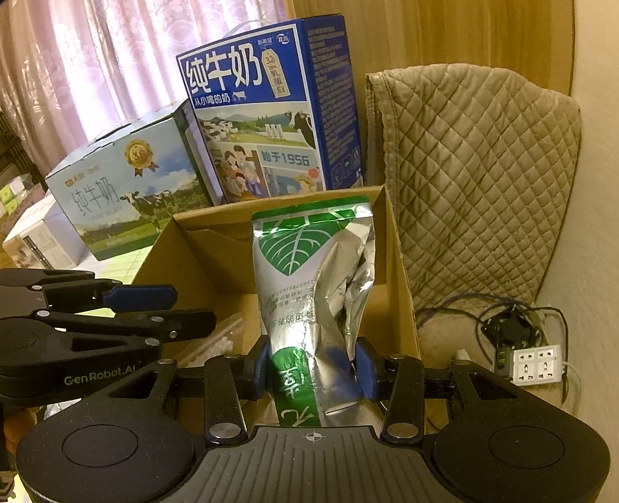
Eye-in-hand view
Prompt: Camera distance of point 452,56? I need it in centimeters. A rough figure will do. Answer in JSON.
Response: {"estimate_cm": 36}

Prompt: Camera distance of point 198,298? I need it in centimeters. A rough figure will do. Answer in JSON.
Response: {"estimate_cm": 32}

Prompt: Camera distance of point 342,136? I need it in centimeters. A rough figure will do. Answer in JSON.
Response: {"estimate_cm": 36}

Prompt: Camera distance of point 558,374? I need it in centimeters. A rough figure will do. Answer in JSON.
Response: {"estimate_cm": 39}

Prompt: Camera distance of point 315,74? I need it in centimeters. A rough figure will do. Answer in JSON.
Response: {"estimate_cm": 27}

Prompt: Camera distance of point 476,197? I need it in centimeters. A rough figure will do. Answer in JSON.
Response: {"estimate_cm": 46}

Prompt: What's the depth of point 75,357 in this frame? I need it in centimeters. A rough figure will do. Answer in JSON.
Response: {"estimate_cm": 8}

